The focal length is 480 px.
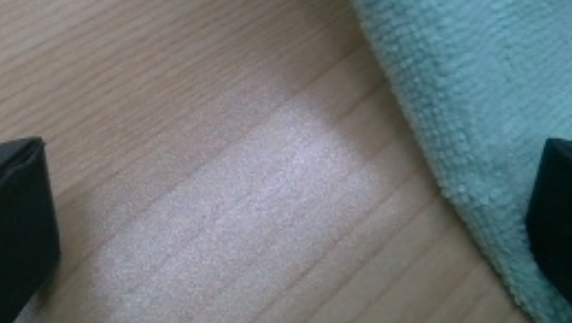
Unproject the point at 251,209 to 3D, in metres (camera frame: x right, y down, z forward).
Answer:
(-0.007, 0.010, 0.099)

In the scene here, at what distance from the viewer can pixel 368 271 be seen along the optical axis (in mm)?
96

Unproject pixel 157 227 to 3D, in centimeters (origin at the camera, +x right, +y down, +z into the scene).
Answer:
(-2.6, 1.3, 9.6)

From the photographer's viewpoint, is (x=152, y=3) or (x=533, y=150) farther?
(x=152, y=3)

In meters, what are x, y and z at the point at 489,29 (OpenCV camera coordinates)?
(0.038, -0.025, 0.092)

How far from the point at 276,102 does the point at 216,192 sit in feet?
0.083

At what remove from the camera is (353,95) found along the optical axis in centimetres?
11.2

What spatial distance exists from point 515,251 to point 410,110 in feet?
0.103

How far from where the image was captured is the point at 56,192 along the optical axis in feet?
0.319

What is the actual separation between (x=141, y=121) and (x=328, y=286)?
54 millimetres

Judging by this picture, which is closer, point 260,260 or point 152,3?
point 260,260

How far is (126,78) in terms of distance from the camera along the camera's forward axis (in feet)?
0.358

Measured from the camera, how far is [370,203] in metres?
0.101

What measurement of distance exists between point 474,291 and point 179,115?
2.82 inches

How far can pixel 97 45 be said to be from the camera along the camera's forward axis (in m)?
0.112

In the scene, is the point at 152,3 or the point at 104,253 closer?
the point at 104,253

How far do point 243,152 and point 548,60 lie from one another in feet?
0.216

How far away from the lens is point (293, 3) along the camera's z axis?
0.121 meters

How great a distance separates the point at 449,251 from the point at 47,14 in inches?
4.28

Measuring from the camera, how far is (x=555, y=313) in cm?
8.5

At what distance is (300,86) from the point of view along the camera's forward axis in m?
0.112
